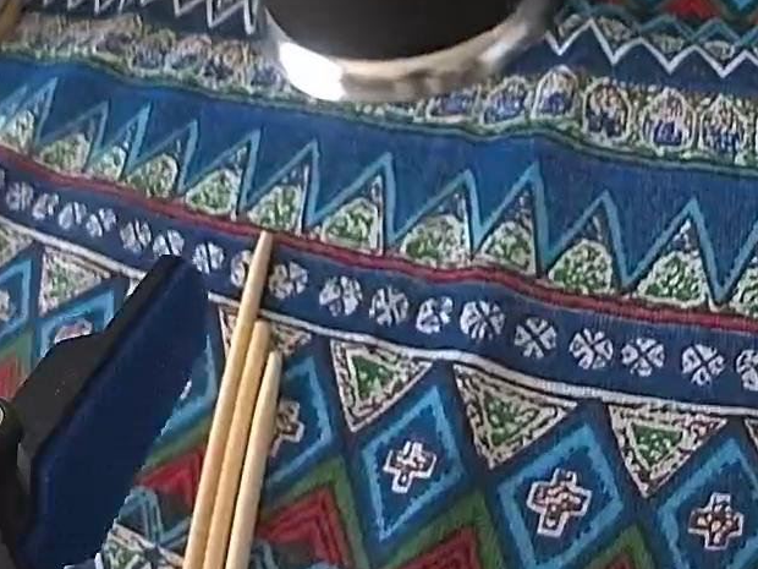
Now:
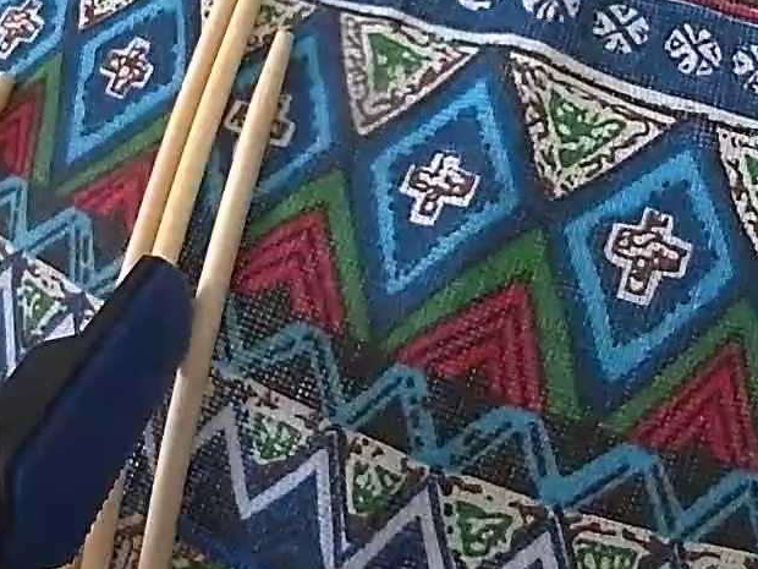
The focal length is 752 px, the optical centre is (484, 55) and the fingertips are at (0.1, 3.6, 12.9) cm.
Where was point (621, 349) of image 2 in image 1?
[542, 566]
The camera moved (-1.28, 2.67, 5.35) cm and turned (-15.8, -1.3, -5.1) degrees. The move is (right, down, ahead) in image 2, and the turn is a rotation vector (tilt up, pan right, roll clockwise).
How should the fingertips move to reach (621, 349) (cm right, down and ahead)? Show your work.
Same point in image 1: (542, 566)
Lens distortion: large, but it has little effect on this depth
Corrected for the turn = (542, 566) rotated by (15.8, 1.3, 5.1) degrees = (519, 309)
Parallax in x = 519 - 621 = -102 px
Pixels from centre = 519 - 484 = 35 px
Depth = (focal length * move right - pixels from centre * move ahead) / parallax = (752 * (-1.28) - 35 * 5.35) / (-102) = (-962.56 - 187.25) / (-102) = -1149.81 / (-102) = 11.3 cm
Right of the camera ~ 2.2 cm
Down from the camera ~ 4.7 cm
Offset = (right, down, depth) - fingertips = (2.2, 4.7, 11.3) - (0.1, 3.6, 12.9) = (2.1, 1.1, -1.6) cm
Is that point where the fingertips would close? maybe
